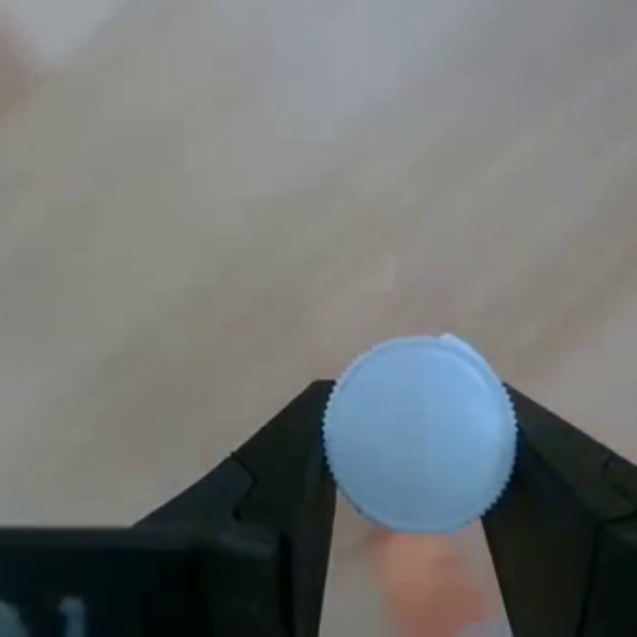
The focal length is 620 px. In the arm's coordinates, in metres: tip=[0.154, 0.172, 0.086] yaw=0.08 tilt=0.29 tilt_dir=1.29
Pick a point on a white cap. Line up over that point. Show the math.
White cap: pixel (419, 433)
Spot straight below the gripper: (401, 407)
Gap right in the image ≈ -0.004 m
Gap up in the image ≈ 0.004 m
Image right, in the arm's axes = (cos(yaw), sin(yaw)) = (cos(0.08), sin(0.08)) = (0.997, 0.080)
Image up, in the arm's axes = (-sin(yaw), cos(yaw)) = (-0.080, 0.997)
Move = gap right · image right + gap up · image up = -0.004 · (0.997, 0.080) + 0.004 · (-0.080, 0.997) = (-0.004, 0.004) m
Target = tip + move = (0.154, 0.172) + (-0.004, 0.004) = (0.150, 0.176) m
Distance to move = √((-0.004)² + 0.004²) = 0.006 m
Lined up to begin with (within 0.02 m)? 0.006 < 0.02, so yes
